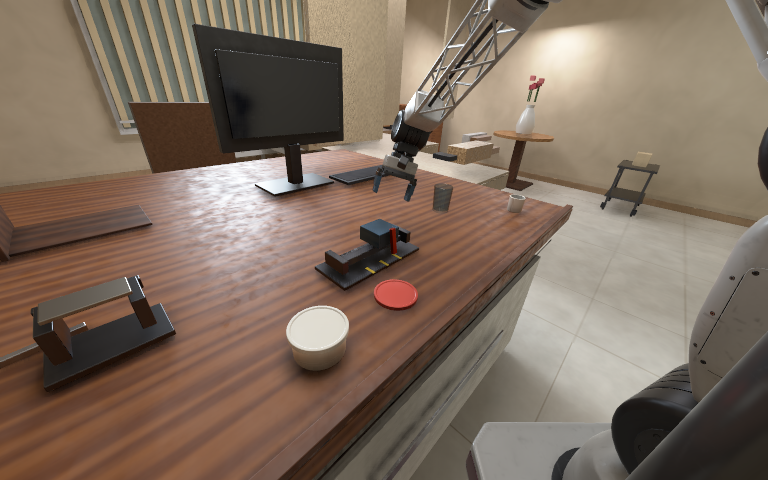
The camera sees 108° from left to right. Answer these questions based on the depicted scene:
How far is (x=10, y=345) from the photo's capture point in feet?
1.576

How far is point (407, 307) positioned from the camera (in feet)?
1.974

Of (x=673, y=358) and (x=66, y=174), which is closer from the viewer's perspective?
(x=673, y=358)

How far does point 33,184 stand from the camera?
3292 mm

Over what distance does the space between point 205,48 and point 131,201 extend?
620 mm

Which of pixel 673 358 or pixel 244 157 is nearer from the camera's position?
pixel 673 358

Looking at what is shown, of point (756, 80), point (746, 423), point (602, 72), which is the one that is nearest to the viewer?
point (746, 423)

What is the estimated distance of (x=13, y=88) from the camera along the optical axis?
2973mm

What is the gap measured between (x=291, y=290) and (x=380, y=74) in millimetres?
1632

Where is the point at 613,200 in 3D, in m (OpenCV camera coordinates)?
(3.324, -0.572, 4.072)

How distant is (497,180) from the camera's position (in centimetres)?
255.4

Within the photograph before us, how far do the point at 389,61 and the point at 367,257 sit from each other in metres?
3.302

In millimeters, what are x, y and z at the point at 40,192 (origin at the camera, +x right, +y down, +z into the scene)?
(-1324, -183, 1083)

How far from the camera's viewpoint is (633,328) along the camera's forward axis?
5.873 ft

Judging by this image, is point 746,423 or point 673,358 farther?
point 673,358

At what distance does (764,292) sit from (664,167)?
5.010m

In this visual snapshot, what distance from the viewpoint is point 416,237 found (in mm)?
905

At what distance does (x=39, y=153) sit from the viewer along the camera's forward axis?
3254 mm

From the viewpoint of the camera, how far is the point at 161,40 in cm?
357.2

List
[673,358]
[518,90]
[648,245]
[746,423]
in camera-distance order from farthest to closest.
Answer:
[518,90] → [648,245] → [673,358] → [746,423]

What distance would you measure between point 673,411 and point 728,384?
20.3 cm

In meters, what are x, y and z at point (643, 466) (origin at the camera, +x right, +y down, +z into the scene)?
(0.193, 0.169, 0.210)

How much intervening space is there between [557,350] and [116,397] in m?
1.869
